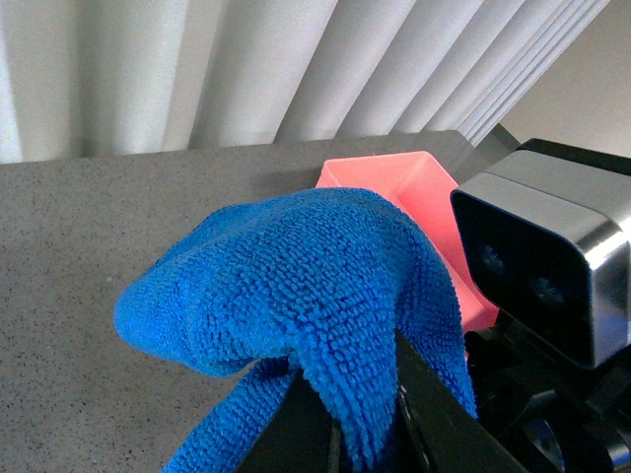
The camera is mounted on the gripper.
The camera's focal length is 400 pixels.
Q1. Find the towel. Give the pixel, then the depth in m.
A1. (297, 276), 0.077 metres

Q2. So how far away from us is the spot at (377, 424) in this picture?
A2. 0.066 metres

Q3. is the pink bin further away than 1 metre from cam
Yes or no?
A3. no

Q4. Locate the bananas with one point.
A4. I can't spot any bananas.

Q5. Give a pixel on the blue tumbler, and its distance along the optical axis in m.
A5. I can't find the blue tumbler in this picture.

